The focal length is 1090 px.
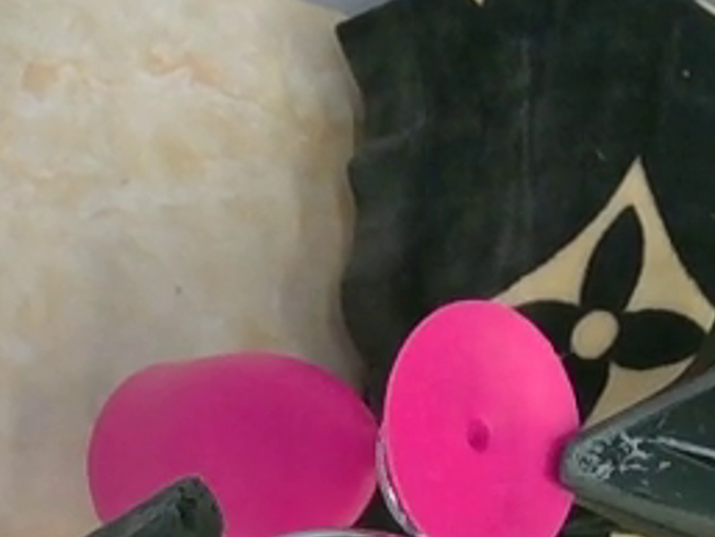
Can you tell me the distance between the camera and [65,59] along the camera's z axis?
22.02 inches

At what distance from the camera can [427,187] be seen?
53.0 centimetres

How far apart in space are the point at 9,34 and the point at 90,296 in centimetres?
13.2

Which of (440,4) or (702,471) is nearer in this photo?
(702,471)

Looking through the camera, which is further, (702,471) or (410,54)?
(410,54)

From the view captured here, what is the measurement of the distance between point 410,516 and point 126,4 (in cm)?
38.7

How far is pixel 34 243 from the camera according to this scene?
518 millimetres

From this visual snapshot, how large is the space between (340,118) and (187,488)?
0.505m

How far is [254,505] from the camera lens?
357 millimetres

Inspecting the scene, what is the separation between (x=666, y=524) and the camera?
1.040 ft

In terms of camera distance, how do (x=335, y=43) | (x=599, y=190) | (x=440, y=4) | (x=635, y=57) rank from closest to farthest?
(x=599, y=190) < (x=635, y=57) < (x=440, y=4) < (x=335, y=43)

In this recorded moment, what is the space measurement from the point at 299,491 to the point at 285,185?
0.272 metres

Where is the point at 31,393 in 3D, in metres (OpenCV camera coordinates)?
(-0.141, 0.056, 0.493)

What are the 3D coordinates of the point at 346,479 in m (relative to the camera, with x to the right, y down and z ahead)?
(-0.003, 0.070, 0.357)

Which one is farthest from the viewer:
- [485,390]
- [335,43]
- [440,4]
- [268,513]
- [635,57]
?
[335,43]

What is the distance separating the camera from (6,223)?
514mm

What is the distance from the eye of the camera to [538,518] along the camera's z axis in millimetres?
304

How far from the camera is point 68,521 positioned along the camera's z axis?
0.481m

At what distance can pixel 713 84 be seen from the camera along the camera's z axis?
1.748 ft

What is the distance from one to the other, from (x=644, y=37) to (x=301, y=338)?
231 millimetres

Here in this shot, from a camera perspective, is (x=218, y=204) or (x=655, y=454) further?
(x=218, y=204)

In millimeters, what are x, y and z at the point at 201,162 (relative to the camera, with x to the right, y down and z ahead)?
(-78, -53, 580)

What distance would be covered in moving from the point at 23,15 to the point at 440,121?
206 millimetres
